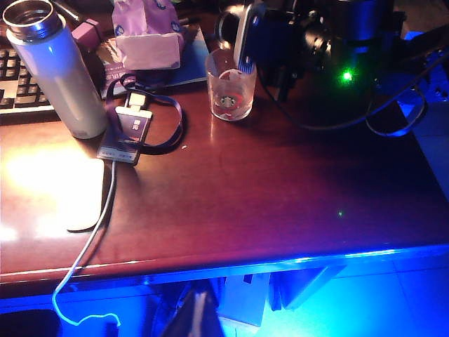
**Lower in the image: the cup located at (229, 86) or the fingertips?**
The fingertips.

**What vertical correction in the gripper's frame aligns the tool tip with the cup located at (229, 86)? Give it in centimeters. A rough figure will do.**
Down: 4 centimeters.

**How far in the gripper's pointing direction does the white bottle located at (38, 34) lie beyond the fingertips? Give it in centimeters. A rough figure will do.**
About 32 centimeters.

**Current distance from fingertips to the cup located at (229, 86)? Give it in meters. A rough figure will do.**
About 0.41 meters.

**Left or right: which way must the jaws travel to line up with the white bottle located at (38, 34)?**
Left.

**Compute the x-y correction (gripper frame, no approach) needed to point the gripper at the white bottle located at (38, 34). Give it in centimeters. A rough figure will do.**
Left: 21 centimeters / up: 4 centimeters.

